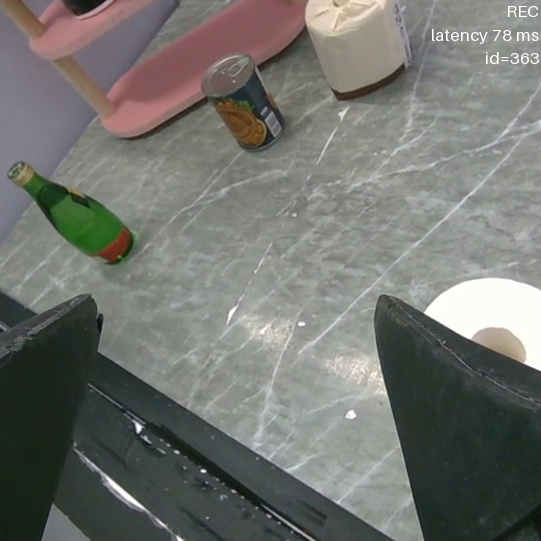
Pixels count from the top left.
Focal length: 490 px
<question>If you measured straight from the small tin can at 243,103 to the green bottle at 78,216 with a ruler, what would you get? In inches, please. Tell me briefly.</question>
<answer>Just about 9.9 in.</answer>
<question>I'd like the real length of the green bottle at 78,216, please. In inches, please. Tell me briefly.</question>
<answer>Estimated 7.3 in.</answer>
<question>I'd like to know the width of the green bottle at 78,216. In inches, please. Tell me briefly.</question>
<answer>roughly 2.2 in</answer>
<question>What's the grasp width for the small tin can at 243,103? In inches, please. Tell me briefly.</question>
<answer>The small tin can at 243,103: about 2.7 in.</answer>
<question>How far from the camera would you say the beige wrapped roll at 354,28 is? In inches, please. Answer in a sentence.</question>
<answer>The depth is 21.7 in.</answer>
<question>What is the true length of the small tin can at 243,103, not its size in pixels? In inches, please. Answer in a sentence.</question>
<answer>It's about 4.9 in long.</answer>
